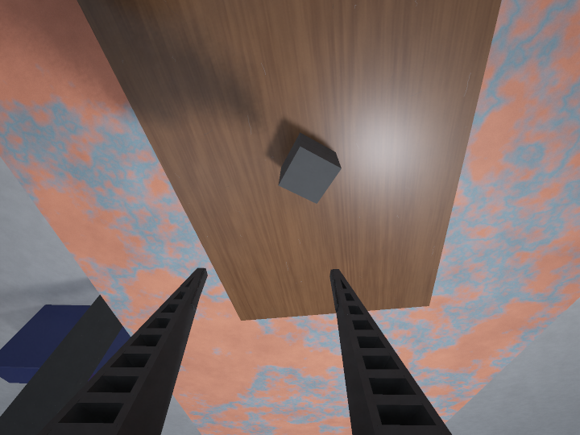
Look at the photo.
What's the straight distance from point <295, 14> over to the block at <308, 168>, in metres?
approx 0.102 metres
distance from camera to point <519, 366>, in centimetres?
Point <519, 366> sits about 182.4 centimetres away.
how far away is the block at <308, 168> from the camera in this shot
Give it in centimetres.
That's 18.5 centimetres.
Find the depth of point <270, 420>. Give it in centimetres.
Looks like 62.7 centimetres.
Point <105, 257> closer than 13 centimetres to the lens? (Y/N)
N
